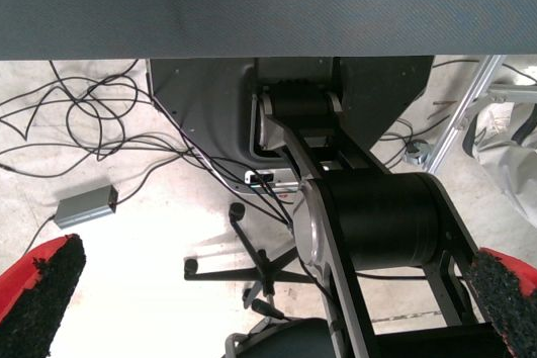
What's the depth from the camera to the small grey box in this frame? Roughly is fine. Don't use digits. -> One hundred thirty-three centimetres
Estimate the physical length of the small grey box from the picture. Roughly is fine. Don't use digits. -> Twenty-three centimetres
